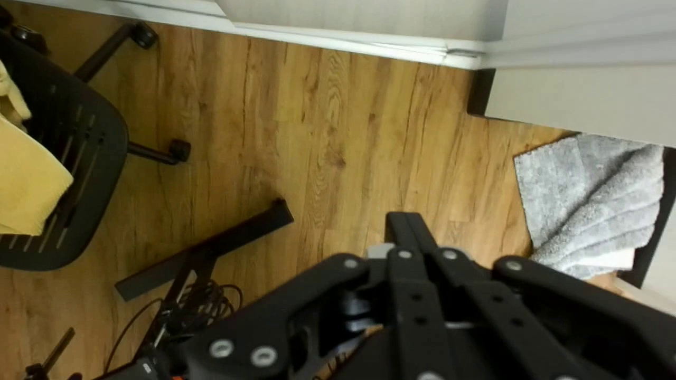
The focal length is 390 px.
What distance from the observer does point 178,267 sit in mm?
1253

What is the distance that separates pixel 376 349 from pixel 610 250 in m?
1.661

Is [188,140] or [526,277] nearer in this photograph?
[526,277]

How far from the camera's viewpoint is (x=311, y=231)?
1323mm

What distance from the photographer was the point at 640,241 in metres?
1.402

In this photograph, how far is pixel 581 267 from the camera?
1457 millimetres

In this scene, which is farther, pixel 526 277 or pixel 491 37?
pixel 491 37

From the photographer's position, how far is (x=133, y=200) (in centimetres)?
120.9

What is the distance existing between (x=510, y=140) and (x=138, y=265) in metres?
1.317

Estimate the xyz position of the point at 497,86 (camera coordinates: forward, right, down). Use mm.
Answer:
(1102, 452, -300)

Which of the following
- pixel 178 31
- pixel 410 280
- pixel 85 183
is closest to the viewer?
pixel 410 280

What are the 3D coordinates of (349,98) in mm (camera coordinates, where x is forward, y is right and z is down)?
(1214, 35, -293)

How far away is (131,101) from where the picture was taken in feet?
3.706

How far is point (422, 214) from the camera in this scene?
137.4cm

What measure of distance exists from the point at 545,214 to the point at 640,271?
0.452 m

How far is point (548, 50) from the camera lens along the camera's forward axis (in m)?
0.882

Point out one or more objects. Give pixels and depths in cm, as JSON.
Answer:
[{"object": "yellow towel", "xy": [26, 179], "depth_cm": 67.8}, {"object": "gray mat", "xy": [560, 185], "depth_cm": 136.4}]

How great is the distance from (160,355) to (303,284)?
0.552 m
